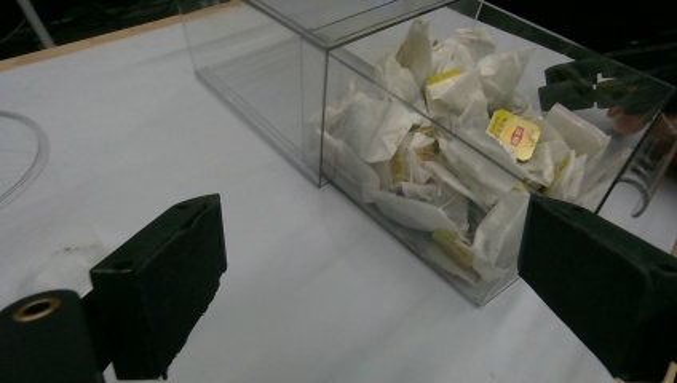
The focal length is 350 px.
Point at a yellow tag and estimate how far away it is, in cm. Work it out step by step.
Pixel: (516, 131)
Edges: (490, 124), (535, 146)
Span in pixels = √((535 − 490)² + (146 − 124)²) = 50 px
Real span ≈ 3.1 cm
Depth = focal length × real span ÷ span in pixels = 350 × 3.1 ÷ 50 = 21.7 cm
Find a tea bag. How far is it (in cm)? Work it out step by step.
Pixel: (414, 53)
Edges: (396, 54), (431, 54)
Span in pixels = 431 − 396 = 35 px
Real span ≈ 2.4 cm
Depth = focal length × real span ÷ span in pixels = 350 × 2.4 ÷ 35 = 24.0 cm
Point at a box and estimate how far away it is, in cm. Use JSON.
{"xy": [382, 75], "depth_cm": 23.2}
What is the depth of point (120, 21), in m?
1.68
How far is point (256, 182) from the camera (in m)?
0.26
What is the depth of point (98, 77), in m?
0.33
